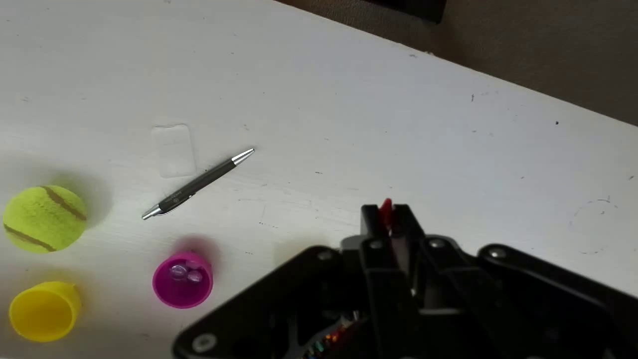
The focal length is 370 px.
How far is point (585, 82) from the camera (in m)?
1.327
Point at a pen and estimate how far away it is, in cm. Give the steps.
Position in the image: (199, 183)
Edge pixels: (145, 219), (253, 147)
Span in the image = sqrt((253 - 145)**2 + (219 - 147)**2) = 130 px
True span ~ 13.7 cm
Distance from the camera = focal length * true span / span in the image = 370 * 13.7 / 130 = 39.0 cm
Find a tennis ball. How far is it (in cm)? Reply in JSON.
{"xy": [44, 219], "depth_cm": 32.1}
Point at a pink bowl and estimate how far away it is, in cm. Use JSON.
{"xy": [182, 298], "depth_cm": 39.1}
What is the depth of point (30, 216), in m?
0.318
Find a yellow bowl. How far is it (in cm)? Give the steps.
Position in the image: (44, 311)
Edge pixels: (38, 284), (54, 340)
Span in the image = sqrt((54 - 38)**2 + (340 - 284)**2) = 58 px
True span ~ 6.2 cm
Distance from the camera = focal length * true span / span in the image = 370 * 6.2 / 58 = 39.6 cm
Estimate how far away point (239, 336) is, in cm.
8.7
